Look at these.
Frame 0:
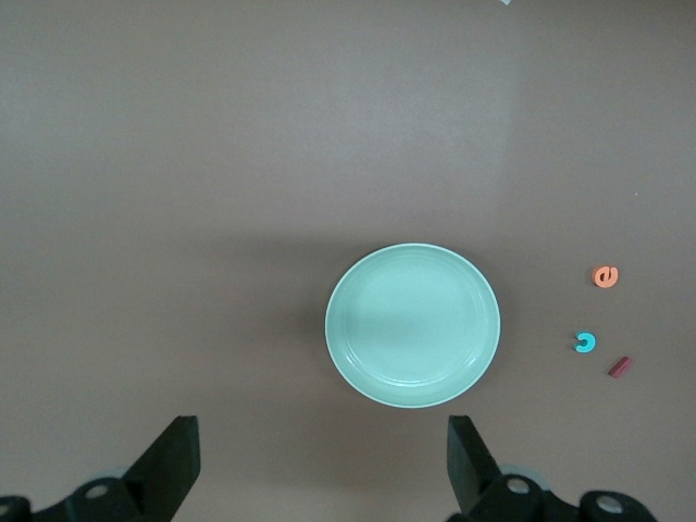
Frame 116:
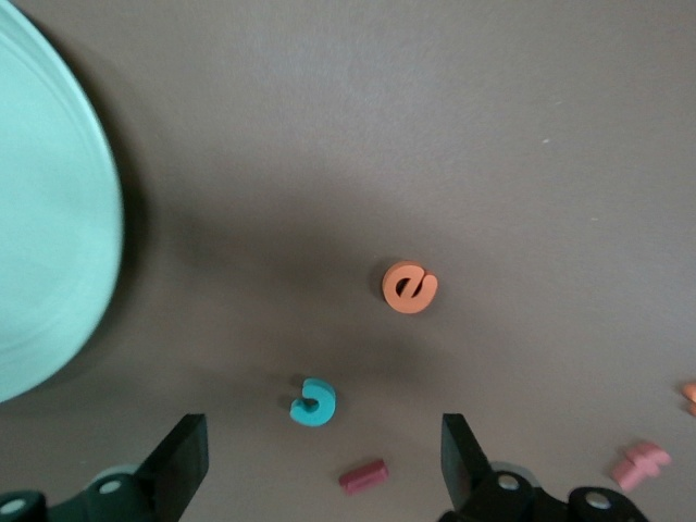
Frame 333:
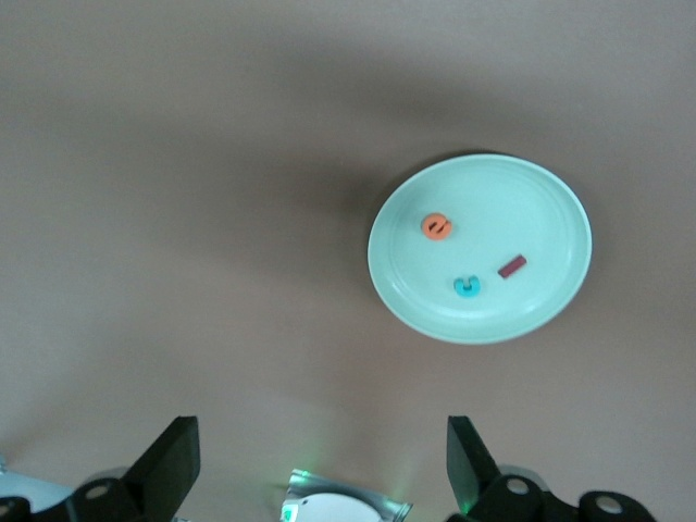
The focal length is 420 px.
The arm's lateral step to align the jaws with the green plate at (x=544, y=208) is 17.9 centimeters right.
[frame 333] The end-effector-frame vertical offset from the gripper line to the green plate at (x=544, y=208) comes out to 9.4 centimeters up.
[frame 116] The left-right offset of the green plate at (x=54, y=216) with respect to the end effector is 12.5 centimeters left.
